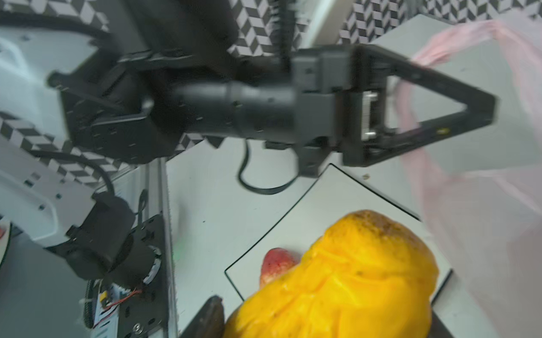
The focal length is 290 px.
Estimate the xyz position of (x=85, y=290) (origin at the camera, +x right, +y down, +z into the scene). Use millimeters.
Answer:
(-293, 177, 490)

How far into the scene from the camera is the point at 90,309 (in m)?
0.457

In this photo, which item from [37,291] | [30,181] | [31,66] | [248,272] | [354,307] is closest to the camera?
[354,307]

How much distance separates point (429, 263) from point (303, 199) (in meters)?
0.356

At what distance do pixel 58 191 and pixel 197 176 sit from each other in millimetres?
241

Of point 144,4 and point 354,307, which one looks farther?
point 144,4

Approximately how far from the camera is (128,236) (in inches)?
16.50

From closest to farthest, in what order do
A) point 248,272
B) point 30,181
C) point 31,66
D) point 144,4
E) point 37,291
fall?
1. point 144,4
2. point 31,66
3. point 30,181
4. point 248,272
5. point 37,291

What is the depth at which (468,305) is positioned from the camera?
11.39 inches

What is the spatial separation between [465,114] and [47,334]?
600 mm

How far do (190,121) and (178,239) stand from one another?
0.334m

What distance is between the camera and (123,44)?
0.160 metres

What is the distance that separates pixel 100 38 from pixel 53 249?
0.277 metres

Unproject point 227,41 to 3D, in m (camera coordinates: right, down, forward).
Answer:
(-0.026, -0.072, 0.165)

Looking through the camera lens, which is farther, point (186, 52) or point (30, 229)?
point (30, 229)

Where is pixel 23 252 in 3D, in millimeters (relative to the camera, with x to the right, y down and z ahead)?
(-485, 149, 606)

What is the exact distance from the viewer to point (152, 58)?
0.160 metres

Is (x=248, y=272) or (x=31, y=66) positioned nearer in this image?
(x=31, y=66)

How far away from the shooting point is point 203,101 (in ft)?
0.579

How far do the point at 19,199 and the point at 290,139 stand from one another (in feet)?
0.996

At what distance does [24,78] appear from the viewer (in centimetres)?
18.0

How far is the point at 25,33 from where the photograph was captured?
18.9 centimetres

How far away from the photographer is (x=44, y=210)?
0.326m
